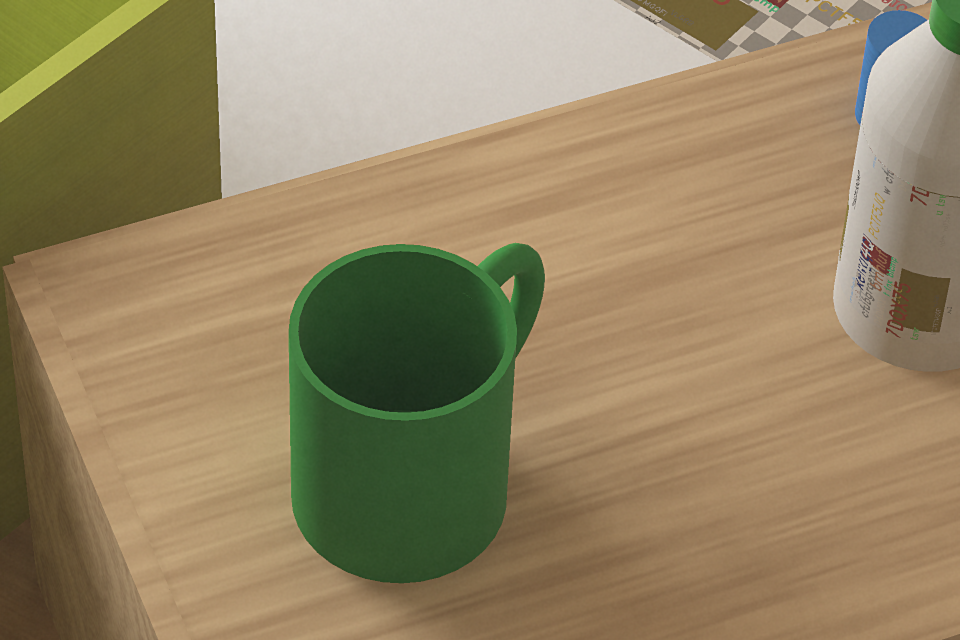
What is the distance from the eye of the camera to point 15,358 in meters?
1.255

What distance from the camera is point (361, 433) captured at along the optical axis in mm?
1089

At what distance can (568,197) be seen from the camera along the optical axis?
1.253 metres

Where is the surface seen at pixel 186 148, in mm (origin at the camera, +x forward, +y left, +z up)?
(1325, 109, 63)

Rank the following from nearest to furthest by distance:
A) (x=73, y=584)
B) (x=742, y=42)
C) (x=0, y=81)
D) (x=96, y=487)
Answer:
(x=96, y=487)
(x=73, y=584)
(x=0, y=81)
(x=742, y=42)

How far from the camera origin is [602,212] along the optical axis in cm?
124.9

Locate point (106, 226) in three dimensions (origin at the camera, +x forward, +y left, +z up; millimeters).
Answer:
(1311, 137, 34)

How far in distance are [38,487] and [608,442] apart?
0.751 ft

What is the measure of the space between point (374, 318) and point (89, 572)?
6.16 inches

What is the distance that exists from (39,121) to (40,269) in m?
0.053

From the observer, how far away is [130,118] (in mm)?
1283

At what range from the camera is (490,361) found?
113.9cm

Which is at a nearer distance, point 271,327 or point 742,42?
point 271,327

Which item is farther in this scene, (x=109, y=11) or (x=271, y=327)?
(x=109, y=11)

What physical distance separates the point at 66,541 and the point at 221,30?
360 mm

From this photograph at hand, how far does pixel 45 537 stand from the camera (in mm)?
1310

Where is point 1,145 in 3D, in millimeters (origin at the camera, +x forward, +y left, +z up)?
(1228, 164, 60)

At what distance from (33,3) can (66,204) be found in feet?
0.366

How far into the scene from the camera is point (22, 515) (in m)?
1.381

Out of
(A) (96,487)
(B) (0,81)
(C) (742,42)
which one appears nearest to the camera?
(A) (96,487)

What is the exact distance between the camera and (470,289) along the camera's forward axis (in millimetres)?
1125

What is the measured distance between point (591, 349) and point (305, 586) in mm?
137
